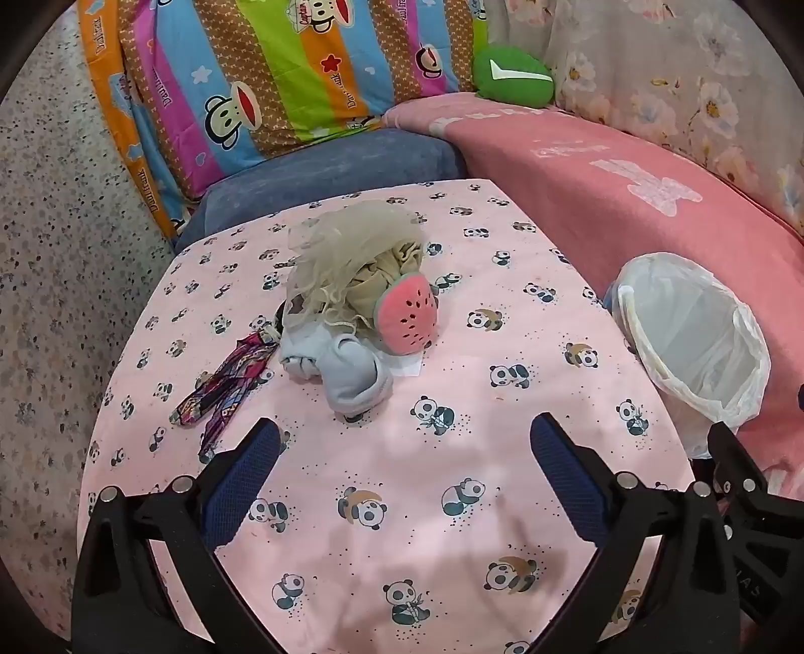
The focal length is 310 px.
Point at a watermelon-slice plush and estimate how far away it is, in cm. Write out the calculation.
Pixel: (406, 314)
Edge pixels: (375, 326), (436, 304)
Size in the image = sqrt((436 - 375)^2 + (326 - 304)^2) = 65 px
Real size ≈ 5.4 cm
Distance = focal length * real size / size in the image = 310 * 5.4 / 65 = 25.8 cm
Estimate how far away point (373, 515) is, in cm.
18.9
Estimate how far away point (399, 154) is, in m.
0.748
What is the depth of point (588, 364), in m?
0.248
